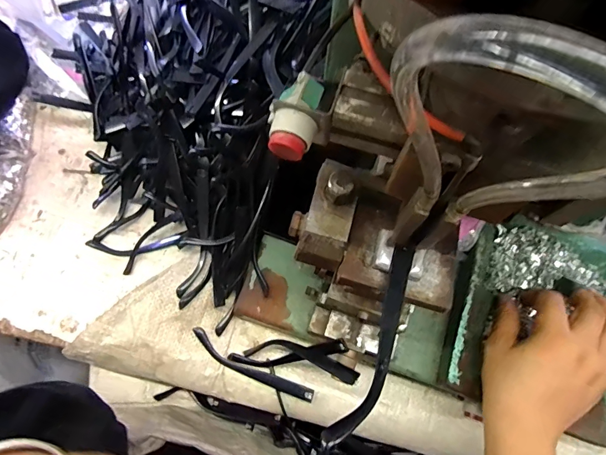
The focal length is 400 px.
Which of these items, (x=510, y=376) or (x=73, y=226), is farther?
(x=73, y=226)

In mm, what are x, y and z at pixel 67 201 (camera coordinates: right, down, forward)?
(-313, -34, 526)

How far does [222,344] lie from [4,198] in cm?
34.3

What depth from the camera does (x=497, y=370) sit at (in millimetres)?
344

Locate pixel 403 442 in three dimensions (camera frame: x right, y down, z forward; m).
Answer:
(0.108, 0.231, 0.425)

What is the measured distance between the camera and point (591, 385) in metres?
0.33

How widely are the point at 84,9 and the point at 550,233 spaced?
2.387 feet

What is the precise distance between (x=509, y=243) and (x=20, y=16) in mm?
730

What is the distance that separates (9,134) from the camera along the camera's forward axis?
0.54m

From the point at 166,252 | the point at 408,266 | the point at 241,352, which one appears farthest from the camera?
the point at 166,252

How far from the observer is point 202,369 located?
0.43 m

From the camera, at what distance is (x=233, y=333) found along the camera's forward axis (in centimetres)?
45.5

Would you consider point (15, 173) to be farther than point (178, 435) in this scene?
Yes

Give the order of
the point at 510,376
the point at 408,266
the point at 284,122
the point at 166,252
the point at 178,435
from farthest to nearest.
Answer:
the point at 166,252 > the point at 178,435 > the point at 510,376 > the point at 408,266 > the point at 284,122

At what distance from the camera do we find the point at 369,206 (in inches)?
11.61

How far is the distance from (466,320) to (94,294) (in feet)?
1.40

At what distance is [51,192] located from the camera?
0.53 meters

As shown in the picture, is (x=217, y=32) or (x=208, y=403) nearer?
(x=217, y=32)

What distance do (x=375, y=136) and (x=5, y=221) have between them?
515 mm

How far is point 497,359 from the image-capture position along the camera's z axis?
34.8 centimetres

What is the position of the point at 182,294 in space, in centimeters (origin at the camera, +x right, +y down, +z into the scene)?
(-13.6, 7.6, 44.6)

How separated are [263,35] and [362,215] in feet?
0.82

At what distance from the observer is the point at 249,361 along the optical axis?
43.6 cm
